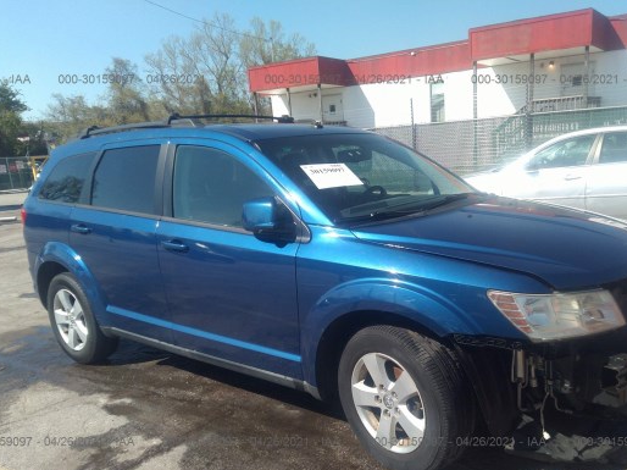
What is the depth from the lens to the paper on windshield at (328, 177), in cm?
360.8
